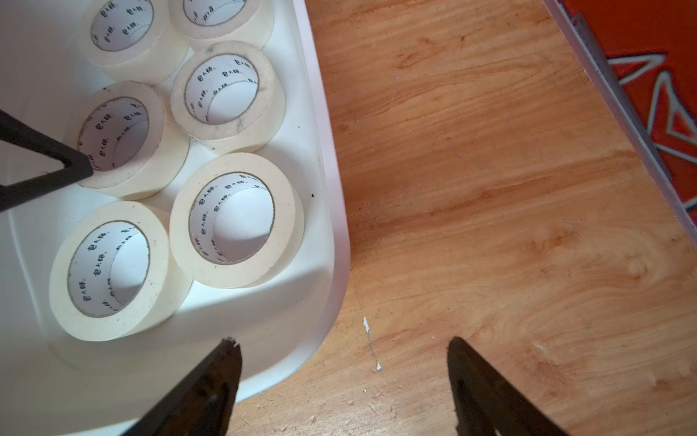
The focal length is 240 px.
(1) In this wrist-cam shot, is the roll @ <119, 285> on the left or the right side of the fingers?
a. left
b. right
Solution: a. left
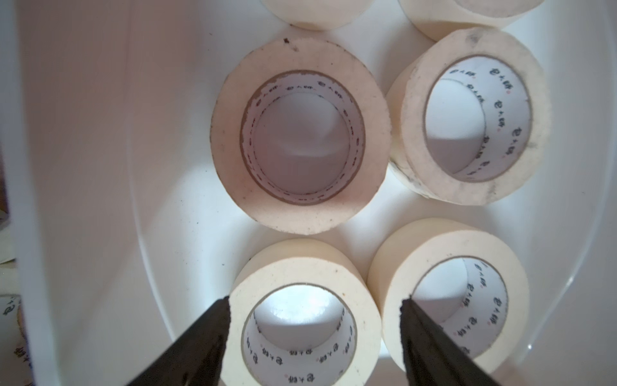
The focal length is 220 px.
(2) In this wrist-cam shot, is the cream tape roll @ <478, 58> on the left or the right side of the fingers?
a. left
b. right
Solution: b. right
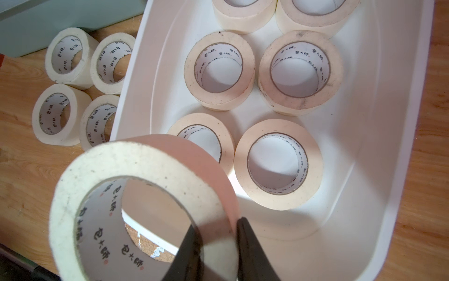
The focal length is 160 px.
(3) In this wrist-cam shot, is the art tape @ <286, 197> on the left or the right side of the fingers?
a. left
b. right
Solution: b. right
